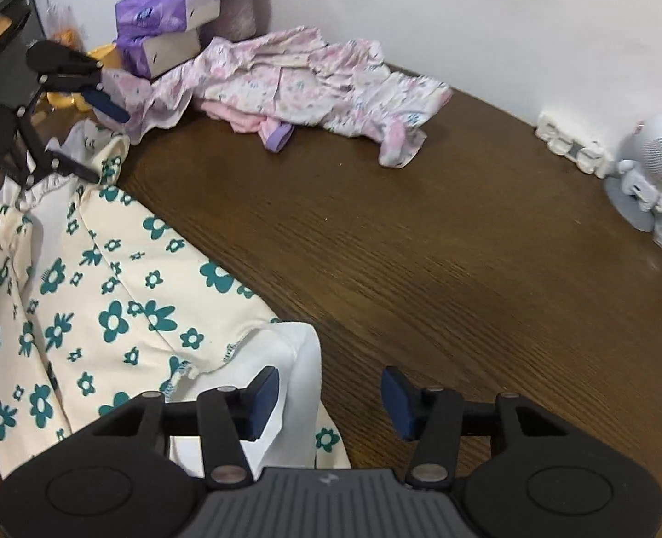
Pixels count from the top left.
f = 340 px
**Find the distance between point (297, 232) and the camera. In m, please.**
The depth is 0.247 meters.

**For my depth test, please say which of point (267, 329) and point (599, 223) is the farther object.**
Point (599, 223) sits farther back.

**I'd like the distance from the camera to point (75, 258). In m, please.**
Depth: 0.223 meters.

